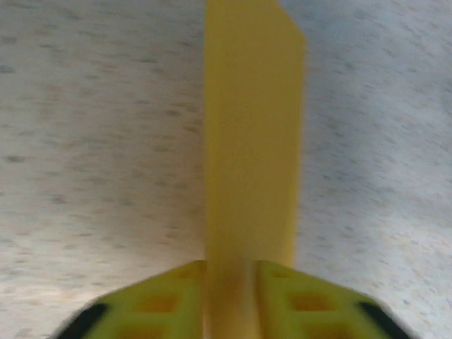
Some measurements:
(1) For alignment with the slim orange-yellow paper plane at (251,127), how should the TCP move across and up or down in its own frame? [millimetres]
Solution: 10 millimetres right; 31 millimetres up
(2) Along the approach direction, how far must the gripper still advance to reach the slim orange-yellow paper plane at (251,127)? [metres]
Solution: 0.067 metres
